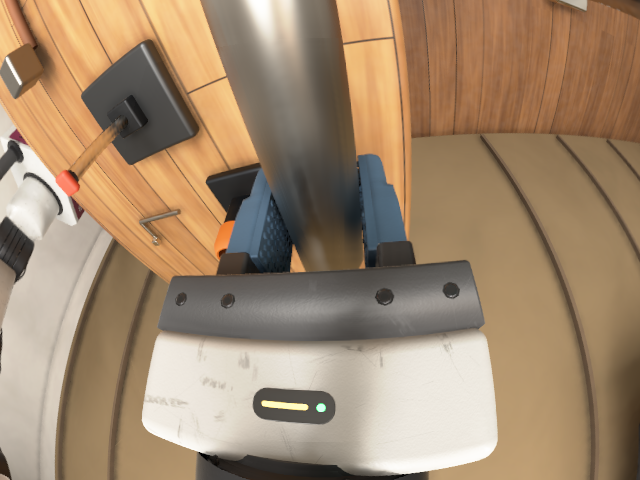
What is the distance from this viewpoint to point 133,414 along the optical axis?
55.9cm

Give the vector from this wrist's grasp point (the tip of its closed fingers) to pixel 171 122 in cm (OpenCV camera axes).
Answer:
(-20.3, -13.3, 15.5)

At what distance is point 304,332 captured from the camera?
0.060 meters

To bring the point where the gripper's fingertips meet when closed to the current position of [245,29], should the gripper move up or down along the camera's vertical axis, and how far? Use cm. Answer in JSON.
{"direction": "up", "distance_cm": 2.1}

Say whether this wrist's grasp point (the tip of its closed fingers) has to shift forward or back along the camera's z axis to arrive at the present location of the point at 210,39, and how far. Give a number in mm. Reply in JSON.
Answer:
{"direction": "forward", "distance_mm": 90}

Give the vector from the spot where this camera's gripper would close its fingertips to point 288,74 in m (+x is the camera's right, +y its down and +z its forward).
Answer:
(-0.009, -0.013, -0.077)

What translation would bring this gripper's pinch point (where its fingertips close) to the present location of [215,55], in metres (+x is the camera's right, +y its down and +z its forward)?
(-0.128, -0.196, 0.108)

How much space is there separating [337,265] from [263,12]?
105 millimetres

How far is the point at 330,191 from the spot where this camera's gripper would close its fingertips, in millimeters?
45

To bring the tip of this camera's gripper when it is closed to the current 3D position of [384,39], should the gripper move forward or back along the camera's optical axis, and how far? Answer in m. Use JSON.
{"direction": "forward", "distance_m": 0.093}

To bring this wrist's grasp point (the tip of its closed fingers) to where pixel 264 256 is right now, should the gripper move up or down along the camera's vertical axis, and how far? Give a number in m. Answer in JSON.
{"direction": "down", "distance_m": 0.032}

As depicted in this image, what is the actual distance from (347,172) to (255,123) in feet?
0.113

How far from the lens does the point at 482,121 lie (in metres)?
0.996

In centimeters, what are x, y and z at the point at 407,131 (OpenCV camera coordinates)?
(12.2, -15.1, 32.3)

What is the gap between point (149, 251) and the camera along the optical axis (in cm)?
59.9

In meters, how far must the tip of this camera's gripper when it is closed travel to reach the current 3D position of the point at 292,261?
0.485

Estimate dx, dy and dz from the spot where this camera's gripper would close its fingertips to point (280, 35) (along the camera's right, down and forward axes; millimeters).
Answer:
(-11, -19, -85)

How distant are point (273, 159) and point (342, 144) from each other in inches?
0.84

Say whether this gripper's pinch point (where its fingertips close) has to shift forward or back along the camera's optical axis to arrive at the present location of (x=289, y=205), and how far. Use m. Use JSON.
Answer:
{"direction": "back", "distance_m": 0.038}

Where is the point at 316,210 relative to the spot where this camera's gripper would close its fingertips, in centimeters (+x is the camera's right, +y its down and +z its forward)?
(-0.3, 1.6, -3.8)
